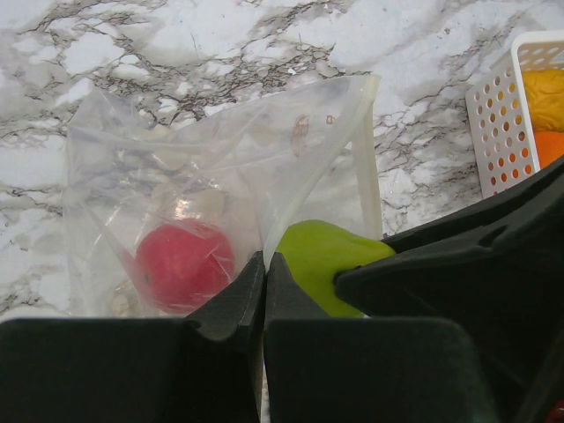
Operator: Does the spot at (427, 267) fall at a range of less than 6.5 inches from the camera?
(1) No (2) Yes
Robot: (2)
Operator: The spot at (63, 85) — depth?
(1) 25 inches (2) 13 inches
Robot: (2)
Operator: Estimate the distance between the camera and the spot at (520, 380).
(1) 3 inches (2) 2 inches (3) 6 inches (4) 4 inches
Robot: (4)
